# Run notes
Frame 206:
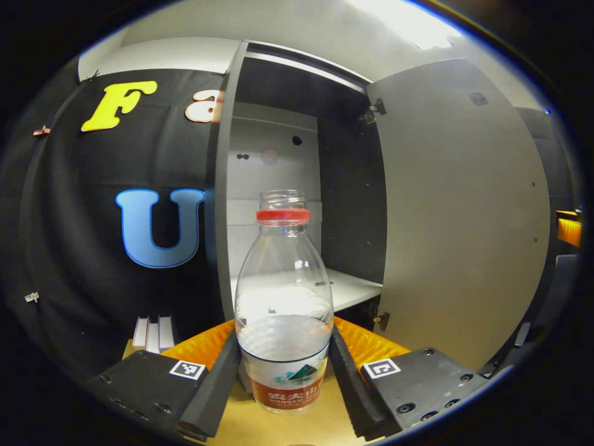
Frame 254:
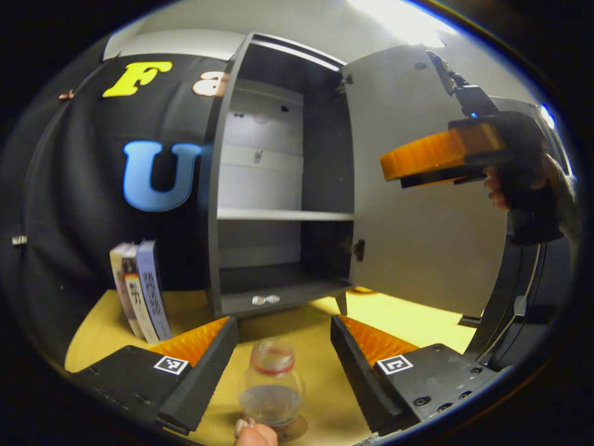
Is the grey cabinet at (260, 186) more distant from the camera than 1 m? Nope.
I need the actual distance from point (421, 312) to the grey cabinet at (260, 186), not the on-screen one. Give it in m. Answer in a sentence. From point (421, 312) to the grey cabinet at (260, 186) it is 0.766 m.
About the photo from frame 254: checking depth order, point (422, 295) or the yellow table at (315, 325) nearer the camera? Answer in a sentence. Between point (422, 295) and the yellow table at (315, 325), the one more in the foreground is point (422, 295).
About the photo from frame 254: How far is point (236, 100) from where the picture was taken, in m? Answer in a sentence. Point (236, 100) has a depth from the camera of 0.578 m.
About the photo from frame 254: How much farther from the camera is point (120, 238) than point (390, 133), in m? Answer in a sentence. The distance from the camera to point (120, 238) exceeds that to point (390, 133) by 0.121 m.
